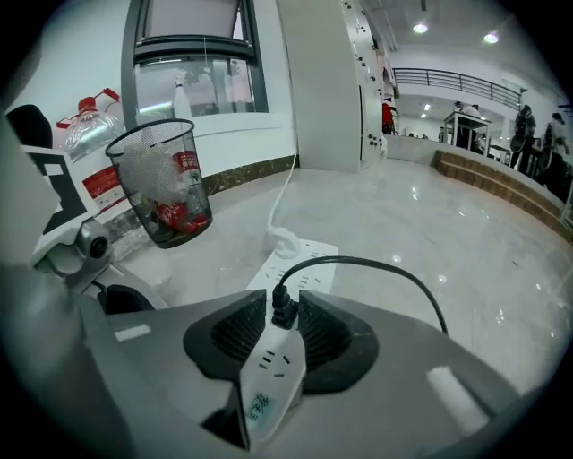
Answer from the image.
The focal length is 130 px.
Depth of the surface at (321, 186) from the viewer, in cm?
Approx. 52.1 centimeters
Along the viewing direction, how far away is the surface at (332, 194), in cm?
Approx. 43.6 centimeters
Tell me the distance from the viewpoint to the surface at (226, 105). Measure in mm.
Approx. 792 millimeters
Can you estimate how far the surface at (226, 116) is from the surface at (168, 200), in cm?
Approx. 53.9 centimeters
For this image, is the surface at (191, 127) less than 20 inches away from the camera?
Yes
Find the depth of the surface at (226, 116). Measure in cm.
Approx. 52.0 centimeters
